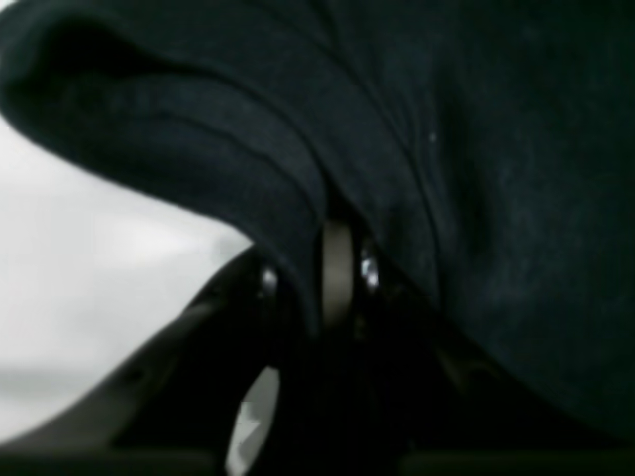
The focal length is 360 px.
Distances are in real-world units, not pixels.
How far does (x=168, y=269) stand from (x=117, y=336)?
0.038 meters

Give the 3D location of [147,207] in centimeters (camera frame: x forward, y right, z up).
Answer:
(12.1, -5.8, 1.0)

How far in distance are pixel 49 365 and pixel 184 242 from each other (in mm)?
86

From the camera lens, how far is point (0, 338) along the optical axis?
0.470 feet

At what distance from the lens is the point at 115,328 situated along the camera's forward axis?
0.451 ft

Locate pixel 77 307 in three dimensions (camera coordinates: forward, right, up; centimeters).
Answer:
(13.6, -9.3, -2.7)

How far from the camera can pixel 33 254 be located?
0.130m

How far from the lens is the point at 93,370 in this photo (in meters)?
0.145

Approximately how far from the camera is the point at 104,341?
0.459 feet

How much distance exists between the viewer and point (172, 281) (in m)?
0.129

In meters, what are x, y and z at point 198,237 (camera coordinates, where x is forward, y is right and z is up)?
(0.124, -0.041, 0.000)

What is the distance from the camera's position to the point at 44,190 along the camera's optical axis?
121mm

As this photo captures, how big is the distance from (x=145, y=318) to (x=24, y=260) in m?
0.049

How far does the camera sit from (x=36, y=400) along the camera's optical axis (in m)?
0.153

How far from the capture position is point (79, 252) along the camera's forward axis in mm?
129

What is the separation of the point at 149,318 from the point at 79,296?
0.028 meters

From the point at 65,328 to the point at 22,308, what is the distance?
0.71 inches
